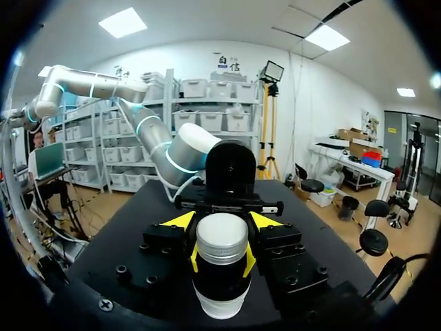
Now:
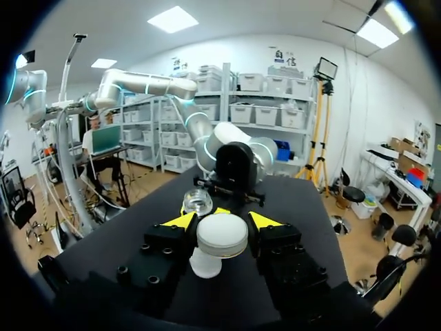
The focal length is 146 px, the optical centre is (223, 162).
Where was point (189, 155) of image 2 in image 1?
[134, 171]
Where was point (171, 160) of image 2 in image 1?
[117, 178]
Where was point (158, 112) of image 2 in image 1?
[100, 127]
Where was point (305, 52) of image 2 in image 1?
[249, 57]
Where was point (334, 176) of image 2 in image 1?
[286, 172]
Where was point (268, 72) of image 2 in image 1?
[211, 78]
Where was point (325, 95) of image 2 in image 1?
[270, 97]
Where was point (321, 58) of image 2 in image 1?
[268, 62]
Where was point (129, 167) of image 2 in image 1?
[77, 191]
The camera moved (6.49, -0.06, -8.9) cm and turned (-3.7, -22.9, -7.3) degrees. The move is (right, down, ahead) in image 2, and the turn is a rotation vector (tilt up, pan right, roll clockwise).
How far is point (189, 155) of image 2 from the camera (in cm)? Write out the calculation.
Same point in image 1: (134, 171)
Lens distortion: too large to triangulate
Depth by eye ≈ 224.0 cm
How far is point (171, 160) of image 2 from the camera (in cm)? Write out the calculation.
Same point in image 1: (117, 178)
Lens distortion: too large to triangulate
Depth by eye ≈ 227.0 cm
